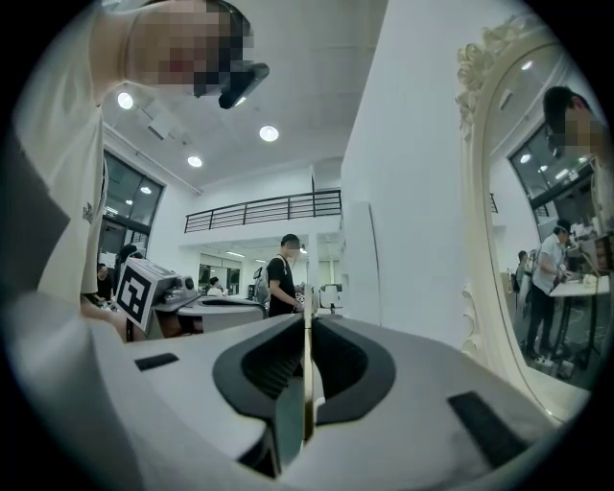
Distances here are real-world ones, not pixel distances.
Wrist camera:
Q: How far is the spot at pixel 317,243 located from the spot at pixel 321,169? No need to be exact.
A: 271 cm.
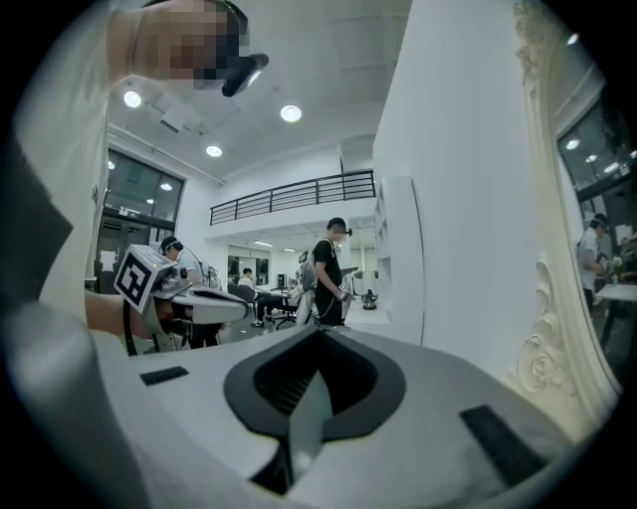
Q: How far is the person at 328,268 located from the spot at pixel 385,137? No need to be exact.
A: 187 cm.
